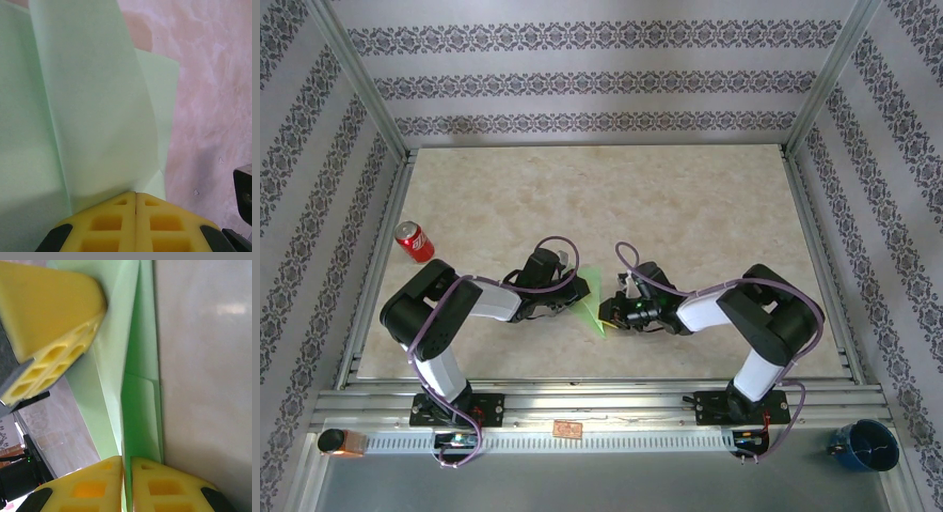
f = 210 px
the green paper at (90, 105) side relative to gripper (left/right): Left
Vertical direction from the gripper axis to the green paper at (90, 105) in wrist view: Up
